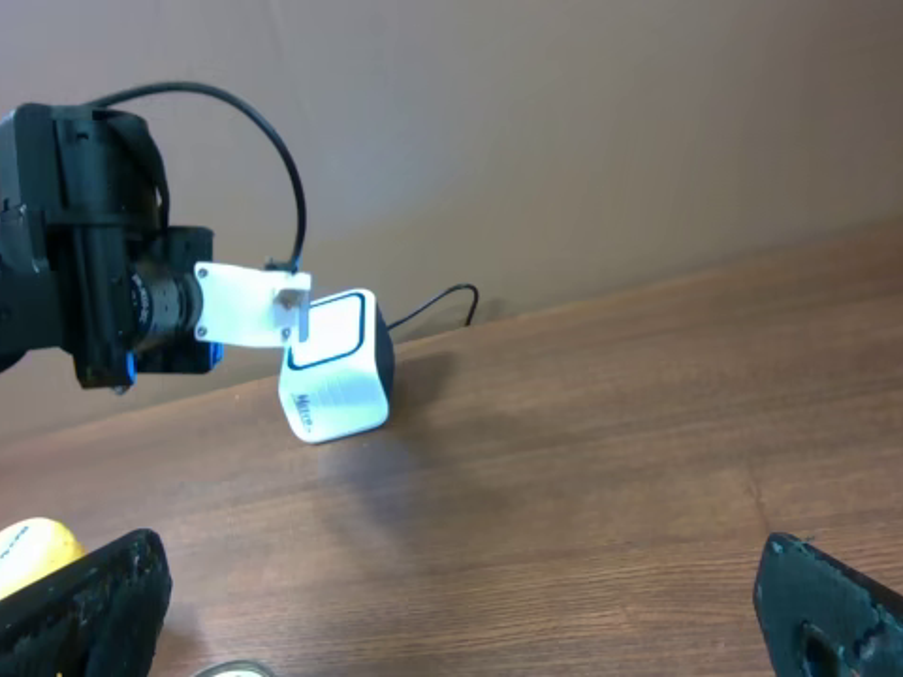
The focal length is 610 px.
(1) Turned upside down, would this picture show the white barcode scanner on the gripper's left? Format: JSON
Solution: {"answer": "no"}
(2) After a vertical cut through the gripper's center, which piece, right or left, should I keep to get rid of the white barcode scanner? Format: JSON
Solution: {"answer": "right"}
